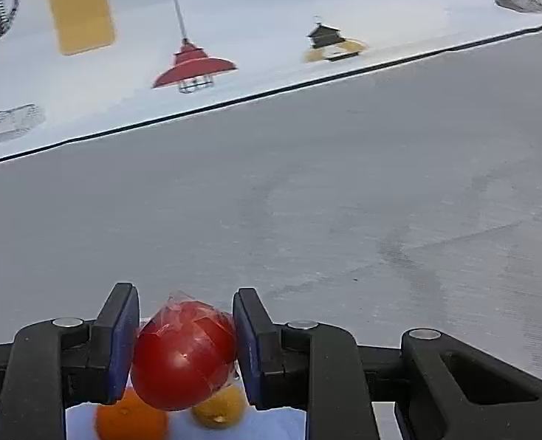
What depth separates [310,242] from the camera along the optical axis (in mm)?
354

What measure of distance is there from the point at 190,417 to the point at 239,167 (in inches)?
7.91

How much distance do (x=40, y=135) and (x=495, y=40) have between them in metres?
0.450

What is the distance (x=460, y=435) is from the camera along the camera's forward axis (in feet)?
0.213

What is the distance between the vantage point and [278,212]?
375mm

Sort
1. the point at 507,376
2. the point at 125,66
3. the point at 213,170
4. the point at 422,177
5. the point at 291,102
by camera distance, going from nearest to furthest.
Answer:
1. the point at 507,376
2. the point at 422,177
3. the point at 213,170
4. the point at 291,102
5. the point at 125,66

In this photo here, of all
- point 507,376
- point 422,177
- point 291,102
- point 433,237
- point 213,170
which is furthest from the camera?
point 291,102

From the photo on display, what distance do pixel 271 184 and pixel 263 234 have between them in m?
0.047

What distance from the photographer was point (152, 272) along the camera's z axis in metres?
0.351

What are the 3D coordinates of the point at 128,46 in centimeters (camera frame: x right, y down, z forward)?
(-14.1, -17.4, 52.1)

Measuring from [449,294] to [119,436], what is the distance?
0.198 meters

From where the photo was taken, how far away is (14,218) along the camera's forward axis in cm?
40.0

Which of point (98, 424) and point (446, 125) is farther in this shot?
point (446, 125)

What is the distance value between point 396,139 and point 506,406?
1.178 feet

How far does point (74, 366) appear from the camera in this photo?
0.092 meters

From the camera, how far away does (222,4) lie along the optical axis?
52.6 centimetres

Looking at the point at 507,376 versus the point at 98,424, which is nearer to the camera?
the point at 507,376

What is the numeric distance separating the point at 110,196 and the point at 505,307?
0.289 meters

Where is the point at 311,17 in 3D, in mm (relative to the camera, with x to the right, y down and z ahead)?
(45, -204, 534)

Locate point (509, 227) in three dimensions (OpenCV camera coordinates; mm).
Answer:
(156, 8, 338)

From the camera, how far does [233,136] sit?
0.438 metres

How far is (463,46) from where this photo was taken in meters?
0.491

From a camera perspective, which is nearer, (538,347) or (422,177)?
(538,347)
